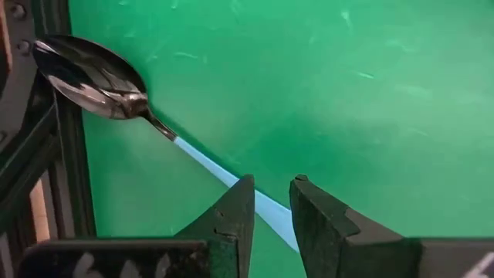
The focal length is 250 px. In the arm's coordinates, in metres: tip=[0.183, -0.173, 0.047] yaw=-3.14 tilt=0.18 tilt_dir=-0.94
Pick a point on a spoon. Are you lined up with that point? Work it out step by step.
Spoon: pixel (116, 85)
Spot straight below the gripper: (274, 152)
Offset right in the picture: about -0.099 m
Offset up in the picture: about 0.044 m
Picture right, in the arm's axes = (cos(yaw), sin(yaw)) = (cos(-3.14), sin(-3.14)) = (-1.000, -0.002)
Picture up, in the arm's axes = (-sin(yaw), cos(yaw)) = (0.002, -1.000)
Move = offset right * picture right + offset up * picture up = -0.099 * (-1.000, -0.002) + 0.044 * (0.002, -1.000) = (0.099, -0.044) m
Target = tip + move = (0.183, -0.173) + (0.099, -0.044) = (0.282, -0.217) m
Distance to move = sqrt(0.099^2 + (-0.044)^2) = 0.108 m
Lined up (within 0.02 m)? 0.108 >= 0.02, so no
